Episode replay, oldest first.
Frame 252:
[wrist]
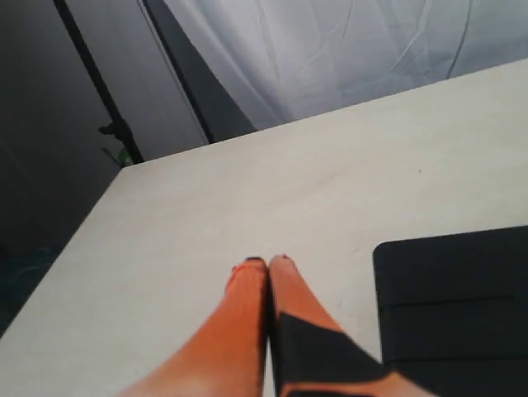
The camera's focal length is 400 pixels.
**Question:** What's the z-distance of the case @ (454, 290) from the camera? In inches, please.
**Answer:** 11.5 inches

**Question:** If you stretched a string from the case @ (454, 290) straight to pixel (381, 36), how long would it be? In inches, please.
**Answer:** 22.0 inches

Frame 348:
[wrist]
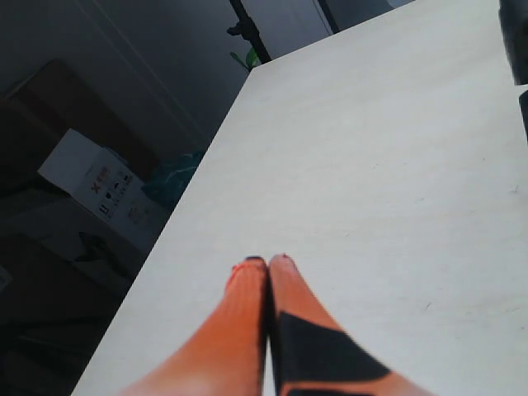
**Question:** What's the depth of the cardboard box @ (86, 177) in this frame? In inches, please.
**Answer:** 56.5 inches

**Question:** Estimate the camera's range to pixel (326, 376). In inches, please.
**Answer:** 2.4 inches

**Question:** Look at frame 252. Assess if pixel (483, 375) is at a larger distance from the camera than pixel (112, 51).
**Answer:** Nope

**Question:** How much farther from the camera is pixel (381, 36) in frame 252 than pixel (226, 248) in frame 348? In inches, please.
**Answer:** 11.5 inches

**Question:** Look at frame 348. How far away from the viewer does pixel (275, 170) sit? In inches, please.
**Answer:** 19.6 inches

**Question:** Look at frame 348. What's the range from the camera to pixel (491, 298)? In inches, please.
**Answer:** 10.3 inches

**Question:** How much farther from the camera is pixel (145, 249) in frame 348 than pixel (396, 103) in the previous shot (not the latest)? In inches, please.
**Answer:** 35.7 inches

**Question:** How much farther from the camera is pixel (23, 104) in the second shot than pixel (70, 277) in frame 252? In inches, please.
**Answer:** 36.1 inches

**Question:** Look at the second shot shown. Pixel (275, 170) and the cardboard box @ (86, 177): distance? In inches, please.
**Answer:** 44.6 inches

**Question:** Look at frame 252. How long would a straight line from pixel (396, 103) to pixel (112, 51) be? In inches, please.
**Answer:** 31.9 inches

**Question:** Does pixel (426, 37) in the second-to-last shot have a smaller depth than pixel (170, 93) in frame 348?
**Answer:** Yep

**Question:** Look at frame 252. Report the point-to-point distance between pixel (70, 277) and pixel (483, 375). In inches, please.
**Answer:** 19.1 inches

